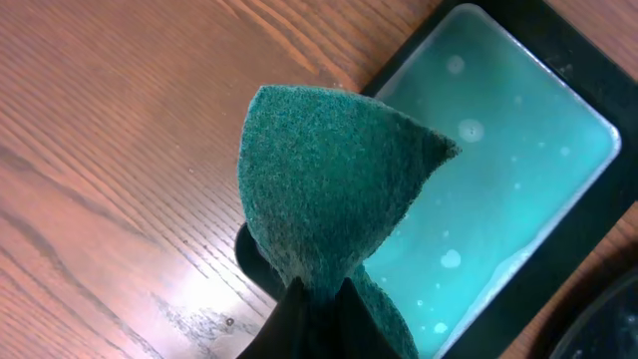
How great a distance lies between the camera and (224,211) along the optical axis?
0.830 ft

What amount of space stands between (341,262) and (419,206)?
0.596ft

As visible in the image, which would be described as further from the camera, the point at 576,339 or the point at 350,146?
the point at 576,339

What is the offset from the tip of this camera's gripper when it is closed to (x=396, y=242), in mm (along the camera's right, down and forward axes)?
(58, 15, 155)

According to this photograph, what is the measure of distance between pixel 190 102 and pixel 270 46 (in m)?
0.076

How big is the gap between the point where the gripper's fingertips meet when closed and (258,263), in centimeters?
13.0

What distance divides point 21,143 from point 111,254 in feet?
0.366

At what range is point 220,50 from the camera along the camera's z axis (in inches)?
9.95

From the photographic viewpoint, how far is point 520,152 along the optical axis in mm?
250

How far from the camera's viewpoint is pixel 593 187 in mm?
248

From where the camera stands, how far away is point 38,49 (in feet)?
0.822

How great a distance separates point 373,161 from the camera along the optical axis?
0.088 metres

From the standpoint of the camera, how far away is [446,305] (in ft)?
0.821

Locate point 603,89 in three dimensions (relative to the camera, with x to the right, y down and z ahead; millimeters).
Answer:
(204, -66, 232)

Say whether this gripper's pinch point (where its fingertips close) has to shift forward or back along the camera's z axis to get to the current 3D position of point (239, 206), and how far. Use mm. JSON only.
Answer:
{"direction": "forward", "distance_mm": 158}

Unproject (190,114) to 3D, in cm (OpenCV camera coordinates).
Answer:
(-10.2, -5.2, 25.2)

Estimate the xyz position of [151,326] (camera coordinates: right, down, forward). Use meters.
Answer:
(-0.135, 0.115, 0.253)

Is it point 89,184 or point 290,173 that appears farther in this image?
point 89,184

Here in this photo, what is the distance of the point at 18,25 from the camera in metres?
0.250

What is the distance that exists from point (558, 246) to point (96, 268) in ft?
1.166

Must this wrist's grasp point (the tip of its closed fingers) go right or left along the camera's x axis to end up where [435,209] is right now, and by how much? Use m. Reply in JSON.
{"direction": "right", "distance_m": 0.089}

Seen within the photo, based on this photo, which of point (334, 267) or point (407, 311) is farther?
point (407, 311)

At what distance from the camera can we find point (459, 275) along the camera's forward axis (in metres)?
0.250

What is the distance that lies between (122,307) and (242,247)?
4.86 inches

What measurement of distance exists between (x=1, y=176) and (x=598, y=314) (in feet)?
1.568
